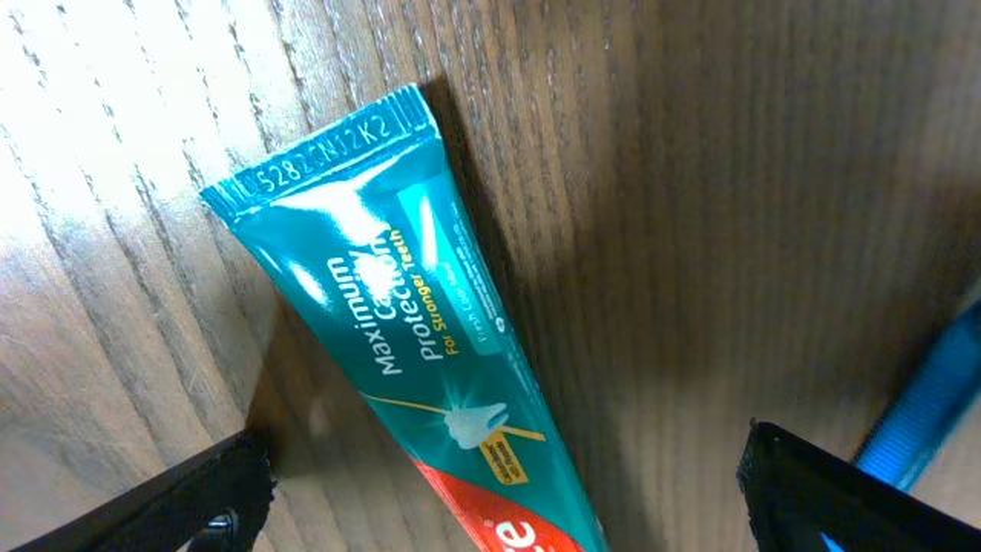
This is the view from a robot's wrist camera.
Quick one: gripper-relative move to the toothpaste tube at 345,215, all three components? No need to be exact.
left by 0.02m; up by 0.05m; back by 0.00m
